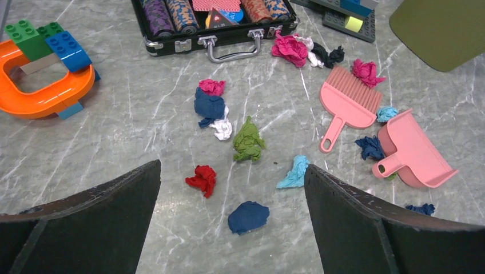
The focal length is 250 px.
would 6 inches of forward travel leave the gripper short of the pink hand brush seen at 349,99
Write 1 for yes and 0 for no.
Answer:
1
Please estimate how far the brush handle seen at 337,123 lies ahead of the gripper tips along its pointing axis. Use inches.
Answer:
9.1 inches
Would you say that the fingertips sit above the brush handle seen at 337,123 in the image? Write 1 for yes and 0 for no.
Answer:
0
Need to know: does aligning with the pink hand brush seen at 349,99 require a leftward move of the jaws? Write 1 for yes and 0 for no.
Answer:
0
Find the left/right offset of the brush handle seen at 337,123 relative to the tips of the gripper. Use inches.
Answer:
7.1 inches right
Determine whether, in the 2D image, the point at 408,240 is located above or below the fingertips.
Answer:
below
